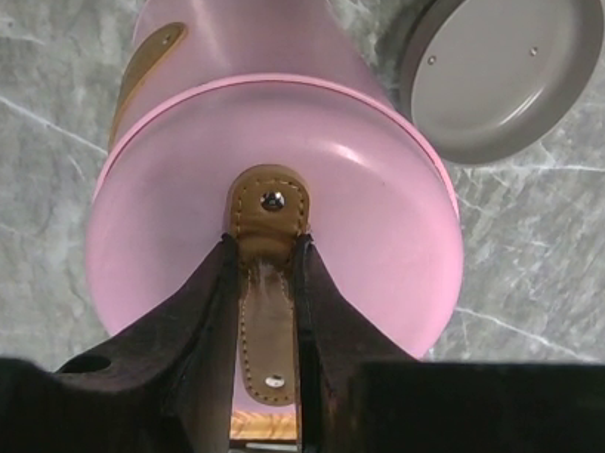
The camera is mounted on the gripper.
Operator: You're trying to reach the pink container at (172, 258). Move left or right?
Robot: left
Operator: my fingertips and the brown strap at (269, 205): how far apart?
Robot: 0.014 metres
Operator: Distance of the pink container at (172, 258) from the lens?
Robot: 0.155 metres
